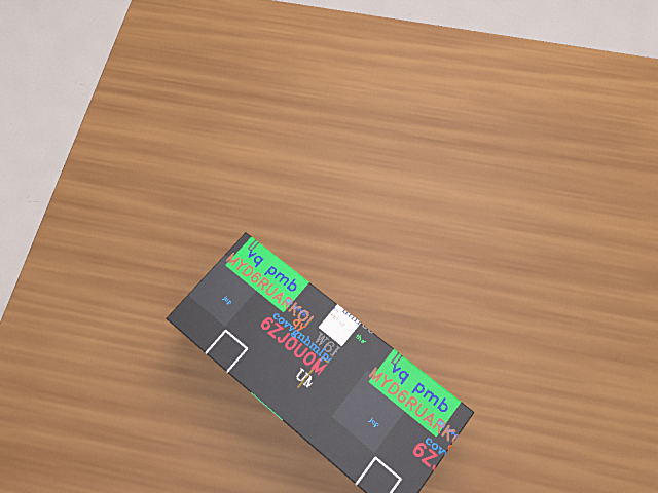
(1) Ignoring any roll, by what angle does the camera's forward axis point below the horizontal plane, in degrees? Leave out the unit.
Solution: 70
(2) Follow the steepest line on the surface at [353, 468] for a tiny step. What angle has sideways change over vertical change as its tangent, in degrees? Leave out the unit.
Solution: 90
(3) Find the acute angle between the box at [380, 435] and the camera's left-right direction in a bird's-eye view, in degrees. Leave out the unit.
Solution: 39
